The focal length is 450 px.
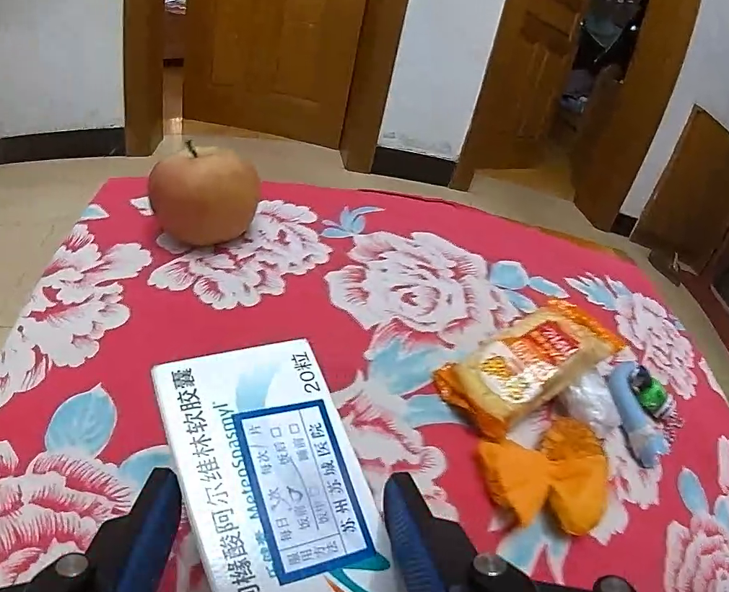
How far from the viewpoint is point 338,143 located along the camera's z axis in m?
1.877

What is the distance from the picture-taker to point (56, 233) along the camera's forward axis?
1098mm

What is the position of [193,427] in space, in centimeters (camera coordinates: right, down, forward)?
(-4.4, 3.4, 10.5)

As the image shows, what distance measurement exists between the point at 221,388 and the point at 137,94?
1.713m

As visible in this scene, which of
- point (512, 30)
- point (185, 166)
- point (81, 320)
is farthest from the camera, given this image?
point (512, 30)

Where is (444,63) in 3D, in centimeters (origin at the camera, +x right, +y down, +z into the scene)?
(33.6, -89.3, 151.6)

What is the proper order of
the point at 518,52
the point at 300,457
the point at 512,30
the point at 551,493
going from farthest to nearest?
the point at 518,52 → the point at 512,30 → the point at 551,493 → the point at 300,457

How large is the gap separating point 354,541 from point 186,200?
0.208 meters

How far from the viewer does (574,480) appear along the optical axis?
0.559 ft

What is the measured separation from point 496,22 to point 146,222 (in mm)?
1659

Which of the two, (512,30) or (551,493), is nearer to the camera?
(551,493)

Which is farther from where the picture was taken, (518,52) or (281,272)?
(518,52)

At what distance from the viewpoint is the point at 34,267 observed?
38.30 inches

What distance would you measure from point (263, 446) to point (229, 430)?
10mm

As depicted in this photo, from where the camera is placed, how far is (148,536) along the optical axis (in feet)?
0.246

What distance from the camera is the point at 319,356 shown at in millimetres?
221

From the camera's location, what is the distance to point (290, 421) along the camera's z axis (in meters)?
0.117

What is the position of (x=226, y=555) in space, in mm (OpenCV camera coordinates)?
(-31, 61, 88)

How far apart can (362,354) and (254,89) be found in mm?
1900

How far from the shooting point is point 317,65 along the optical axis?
1691 millimetres

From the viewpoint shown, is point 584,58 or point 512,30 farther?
point 584,58

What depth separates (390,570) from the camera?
10.1 centimetres

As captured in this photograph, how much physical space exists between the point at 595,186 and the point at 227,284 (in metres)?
2.389
